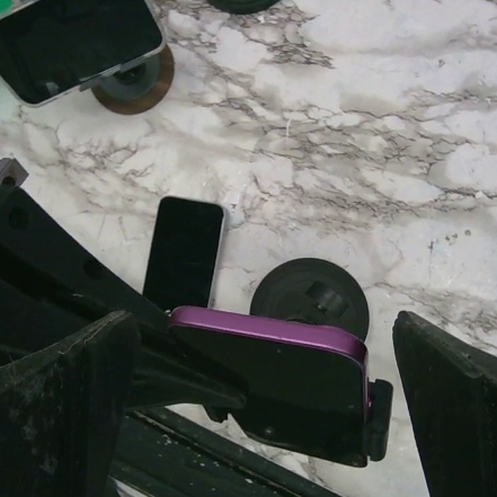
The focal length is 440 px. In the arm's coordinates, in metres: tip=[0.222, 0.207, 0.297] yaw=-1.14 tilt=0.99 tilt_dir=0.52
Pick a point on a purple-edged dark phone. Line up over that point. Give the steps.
Purple-edged dark phone: pixel (303, 372)
Going straight down, the gripper lands at: (263, 323)
Error right in the image: about 0.012 m
Error up in the image: about -0.018 m
Image right, in the arm's axes = (cos(yaw), sin(yaw)) = (cos(-1.14), sin(-1.14)) = (0.418, -0.909)
Image up, in the arm's axes = (-sin(yaw), cos(yaw)) = (0.909, 0.418)
Move = error right * image right + error up * image up = 0.012 * (0.418, -0.909) + (-0.018) * (0.909, 0.418) = (-0.011, -0.018) m
Goal = tip + move = (0.222, 0.207) + (-0.011, -0.018) = (0.211, 0.189) m
Length of the move = sqrt((-0.011)^2 + (-0.018)^2) = 0.021 m
Lined up already (within 0.02 m)? 0.021 >= 0.02, so no
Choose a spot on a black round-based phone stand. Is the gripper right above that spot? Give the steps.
Black round-based phone stand: pixel (311, 291)
Going straight down, the gripper lands at: (263, 323)
Error right in the image: about -0.005 m (measured in the arm's xy plane; from this camera angle, the point appears right of the landing spot)
Error up in the image: about 0.027 m
Image right, in the arm's axes = (cos(yaw), sin(yaw)) = (cos(-1.14), sin(-1.14)) = (0.418, -0.909)
Image up, in the arm's axes = (-sin(yaw), cos(yaw)) = (0.909, 0.418)
Move = error right * image right + error up * image up = -0.005 * (0.418, -0.909) + 0.027 * (0.909, 0.418) = (0.022, 0.016) m
Goal = tip + move = (0.222, 0.207) + (0.022, 0.016) = (0.244, 0.223) m
Length of the move = sqrt(0.022^2 + 0.016^2) = 0.027 m
Lined up (within 0.02 m)? 0.027 >= 0.02, so no
